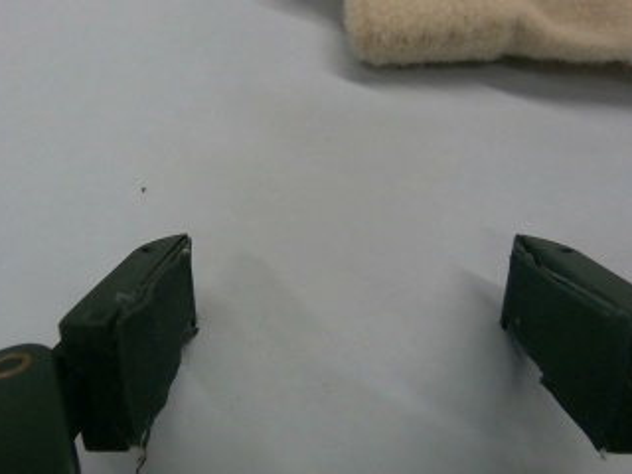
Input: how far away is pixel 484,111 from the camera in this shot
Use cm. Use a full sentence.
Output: Pixel 484,111 lies at roughly 14.0 cm from the camera.
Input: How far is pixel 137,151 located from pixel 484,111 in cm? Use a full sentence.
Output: The 3D distance between pixel 137,151 and pixel 484,111 comes to 11.1 cm.
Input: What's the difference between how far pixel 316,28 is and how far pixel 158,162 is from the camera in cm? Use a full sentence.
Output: Seen from the camera, pixel 316,28 lies further off than pixel 158,162 by about 2.9 cm.
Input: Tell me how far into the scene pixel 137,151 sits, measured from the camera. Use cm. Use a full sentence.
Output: The estimated depth of pixel 137,151 from the camera is 13.1 cm.
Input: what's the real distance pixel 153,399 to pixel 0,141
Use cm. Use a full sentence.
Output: Pixel 153,399 and pixel 0,141 sit about 11.0 cm from each other.
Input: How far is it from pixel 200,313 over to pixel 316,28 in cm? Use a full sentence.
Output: Measured in 3D, the distance from pixel 200,313 to pixel 316,28 is 11.2 cm.
